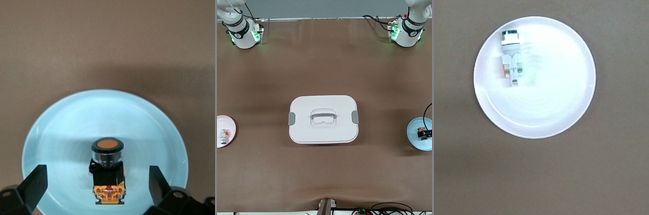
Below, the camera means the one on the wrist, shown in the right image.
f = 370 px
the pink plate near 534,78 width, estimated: 0.187 metres
